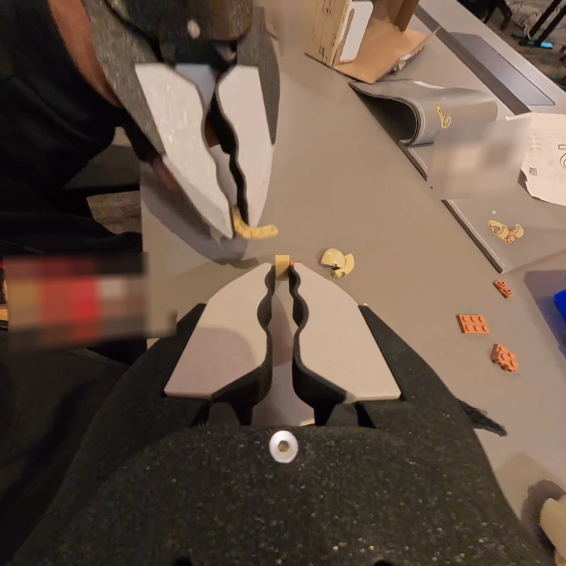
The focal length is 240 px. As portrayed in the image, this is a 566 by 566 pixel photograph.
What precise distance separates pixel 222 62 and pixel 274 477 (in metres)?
0.18

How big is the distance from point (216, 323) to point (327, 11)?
0.46 meters

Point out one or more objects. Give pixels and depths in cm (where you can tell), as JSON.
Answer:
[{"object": "cardboard box", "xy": [365, 41]}, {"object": "grey table", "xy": [352, 189], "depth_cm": 25.9}, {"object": "arch", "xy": [256, 231], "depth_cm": 15.1}, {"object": "paper sheet", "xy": [545, 159], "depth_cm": 32.2}, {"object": "grey booklet", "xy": [478, 238], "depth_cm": 24.8}]

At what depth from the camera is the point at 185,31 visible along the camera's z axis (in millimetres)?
118

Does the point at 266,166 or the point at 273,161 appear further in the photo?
the point at 273,161

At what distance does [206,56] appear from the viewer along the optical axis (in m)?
0.13

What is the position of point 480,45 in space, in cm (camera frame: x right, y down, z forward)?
(41.9, -50.4, 50.4)

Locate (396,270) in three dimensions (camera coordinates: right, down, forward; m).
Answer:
(0.105, -0.012, 0.221)

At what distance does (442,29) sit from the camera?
1.668 feet

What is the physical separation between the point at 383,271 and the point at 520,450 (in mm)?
158

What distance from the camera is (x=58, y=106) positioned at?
0.564 ft

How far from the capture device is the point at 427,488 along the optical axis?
0.04 m

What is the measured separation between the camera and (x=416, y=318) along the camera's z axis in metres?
0.20

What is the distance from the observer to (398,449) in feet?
0.16

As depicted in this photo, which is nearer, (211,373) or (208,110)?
(211,373)

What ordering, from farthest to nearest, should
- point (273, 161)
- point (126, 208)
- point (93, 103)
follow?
point (126, 208)
point (273, 161)
point (93, 103)

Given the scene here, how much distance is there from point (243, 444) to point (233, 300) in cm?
5.5

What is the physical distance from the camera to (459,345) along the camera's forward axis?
197mm
